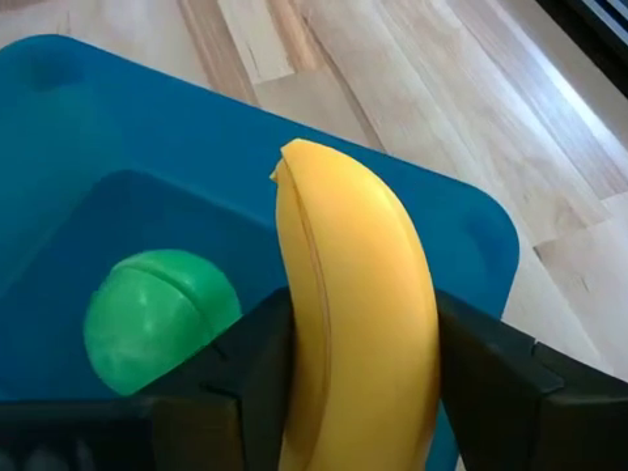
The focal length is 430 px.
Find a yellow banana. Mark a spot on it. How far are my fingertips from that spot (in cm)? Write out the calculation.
Where the fingertips would meet: pixel (370, 309), depth: about 10.9 cm
Yellow banana: pixel (351, 326), depth: about 8.2 cm
Ahead = object depth - fingertip depth = 8.2 - 10.9 = -2.7 cm
Right of the fingertips: about -0.6 cm
Down from the fingertips: about -0.1 cm
Distance = sqrt(ahead^2 + right^2 + down^2) = sqrt((-2.7)^2 + (-0.6)^2 + (-0.1)^2) = 2.8 cm
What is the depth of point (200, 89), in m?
0.141
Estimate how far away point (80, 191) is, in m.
0.196
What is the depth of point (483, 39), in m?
0.250
